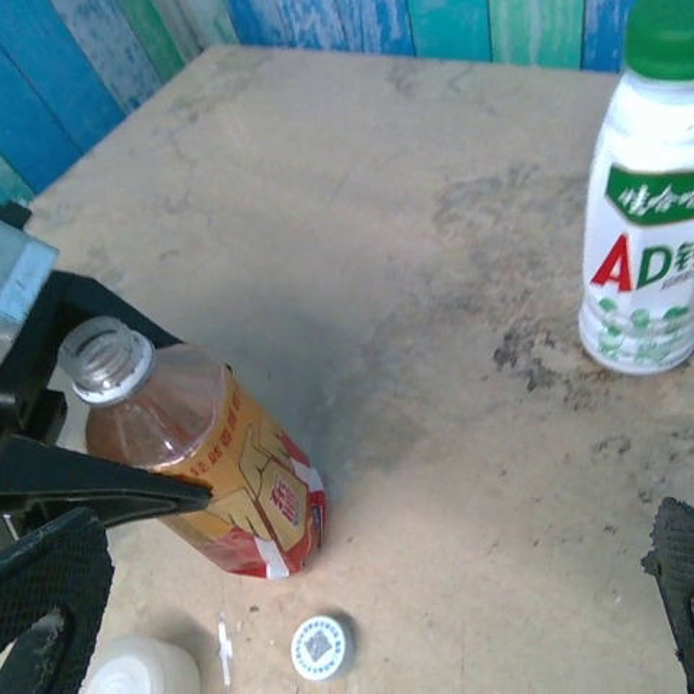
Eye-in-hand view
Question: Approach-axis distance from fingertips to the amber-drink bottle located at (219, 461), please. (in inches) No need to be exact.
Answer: 4 inches.

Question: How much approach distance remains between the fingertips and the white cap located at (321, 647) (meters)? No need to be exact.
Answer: 0.11 meters.

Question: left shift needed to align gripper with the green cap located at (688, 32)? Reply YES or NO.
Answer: NO.

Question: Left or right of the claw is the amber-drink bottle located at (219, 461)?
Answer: Left.

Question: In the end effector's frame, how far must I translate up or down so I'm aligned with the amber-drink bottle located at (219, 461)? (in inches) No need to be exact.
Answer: 3 inches down.

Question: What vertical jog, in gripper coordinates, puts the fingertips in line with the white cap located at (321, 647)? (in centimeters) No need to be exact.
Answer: 19 centimeters down.

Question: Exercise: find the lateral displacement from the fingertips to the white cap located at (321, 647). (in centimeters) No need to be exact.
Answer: 3 centimeters left.

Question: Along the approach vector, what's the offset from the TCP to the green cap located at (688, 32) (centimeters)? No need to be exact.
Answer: 15 centimeters.

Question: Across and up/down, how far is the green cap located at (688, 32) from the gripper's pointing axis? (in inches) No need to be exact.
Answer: 4 inches right and 3 inches up.

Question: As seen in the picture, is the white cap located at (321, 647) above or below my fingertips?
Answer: Below.

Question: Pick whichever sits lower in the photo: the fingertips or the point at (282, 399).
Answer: The fingertips.

